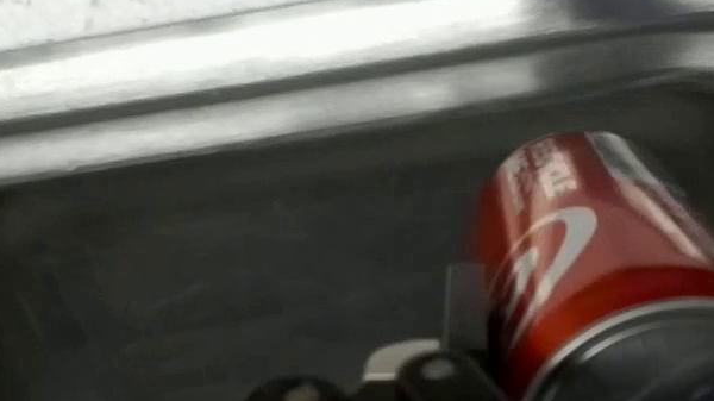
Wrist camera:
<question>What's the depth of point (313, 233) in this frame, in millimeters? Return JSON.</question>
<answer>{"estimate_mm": 407}</answer>
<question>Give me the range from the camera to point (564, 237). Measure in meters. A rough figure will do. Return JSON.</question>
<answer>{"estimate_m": 0.16}</answer>
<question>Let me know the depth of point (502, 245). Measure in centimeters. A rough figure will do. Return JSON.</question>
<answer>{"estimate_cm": 17}</answer>
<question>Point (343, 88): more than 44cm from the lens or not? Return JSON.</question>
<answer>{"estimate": false}</answer>
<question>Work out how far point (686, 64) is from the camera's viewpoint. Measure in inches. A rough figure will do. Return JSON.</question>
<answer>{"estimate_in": 9}</answer>
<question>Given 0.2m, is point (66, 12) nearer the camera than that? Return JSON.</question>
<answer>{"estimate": false}</answer>
